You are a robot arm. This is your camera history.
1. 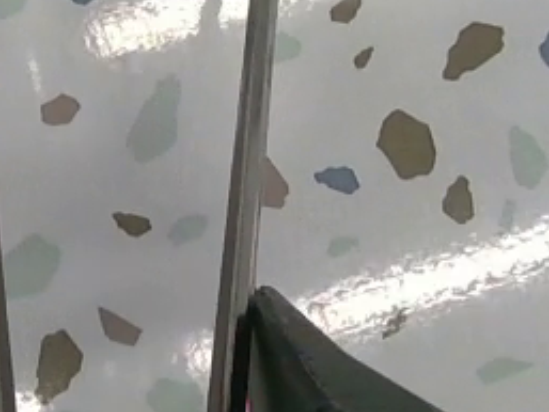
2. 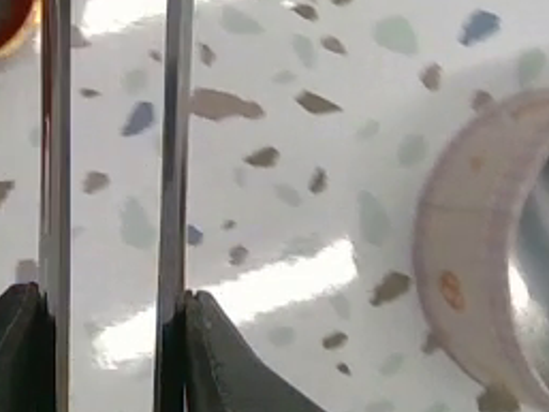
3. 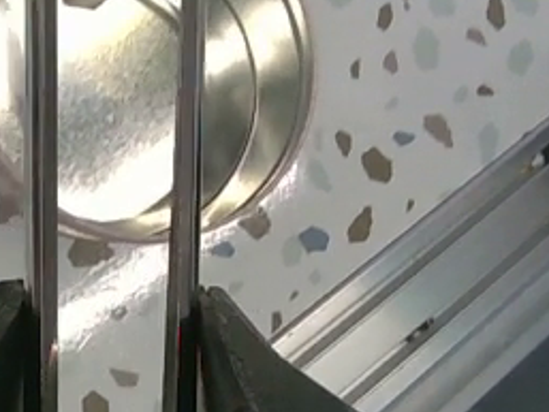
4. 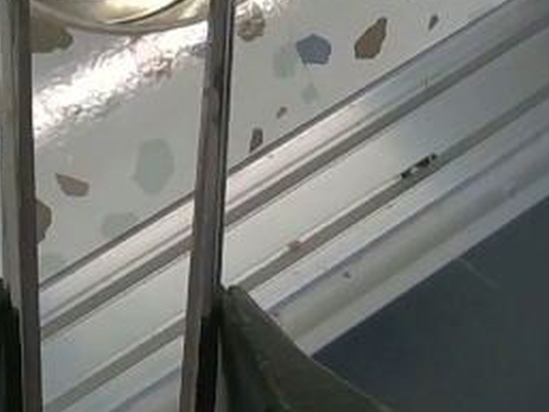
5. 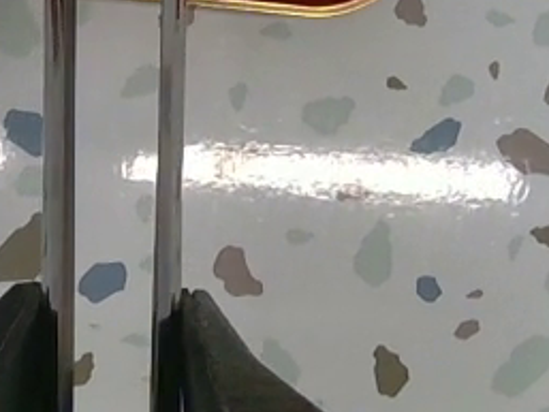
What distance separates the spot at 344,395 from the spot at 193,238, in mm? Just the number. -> 76
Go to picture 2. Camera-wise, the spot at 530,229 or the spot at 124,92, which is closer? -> spot at 124,92
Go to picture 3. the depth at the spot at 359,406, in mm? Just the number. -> 402
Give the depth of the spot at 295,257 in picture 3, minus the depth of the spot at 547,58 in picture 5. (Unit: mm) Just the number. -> 138
